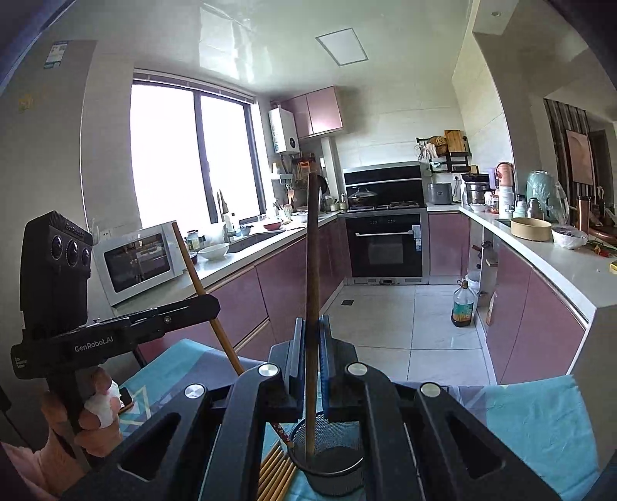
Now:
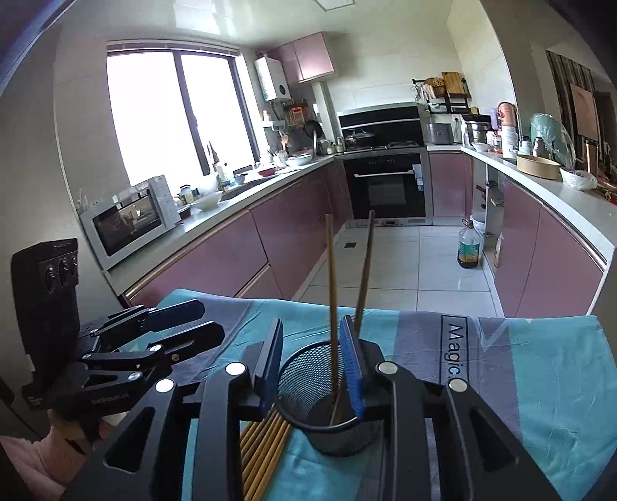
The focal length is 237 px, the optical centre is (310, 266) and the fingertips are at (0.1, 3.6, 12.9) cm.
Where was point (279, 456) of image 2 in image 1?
[284, 494]
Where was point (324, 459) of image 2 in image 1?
[322, 498]
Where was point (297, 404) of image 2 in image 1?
[302, 455]
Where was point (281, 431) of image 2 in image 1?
[288, 473]
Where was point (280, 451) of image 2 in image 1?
[285, 491]
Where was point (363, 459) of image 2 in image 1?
[354, 496]
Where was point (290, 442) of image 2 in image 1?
[293, 484]
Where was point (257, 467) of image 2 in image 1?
[267, 499]
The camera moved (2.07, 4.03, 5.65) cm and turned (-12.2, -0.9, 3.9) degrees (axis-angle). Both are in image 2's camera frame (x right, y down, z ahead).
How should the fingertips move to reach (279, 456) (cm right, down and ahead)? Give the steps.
Same point in image 1: (284, 494)
Lens distortion: too large to triangulate
Depth by eye ≈ 19.0 cm
Right of the camera ≈ -3.3 cm
Down from the camera ≈ 20.0 cm
Offset = (right, down, depth) - fingertips = (-3.3, 20.0, 19.0) - (0.1, 3.6, 12.9) = (-3.4, 16.4, 6.1) cm
If I closed now, would that point be between the fingertips? no
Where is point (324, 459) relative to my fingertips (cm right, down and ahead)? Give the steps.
Same point in image 1: (322, 498)
Lens distortion: too large to triangulate
Depth by eye ≈ 18.0 cm
Right of the camera ≈ 1.4 cm
Down from the camera ≈ 19.4 cm
Offset = (right, down, depth) - fingertips = (1.4, 19.4, 18.0) - (0.1, 3.6, 12.9) = (1.3, 15.8, 5.1) cm
If I closed now, would that point be between the fingertips? no
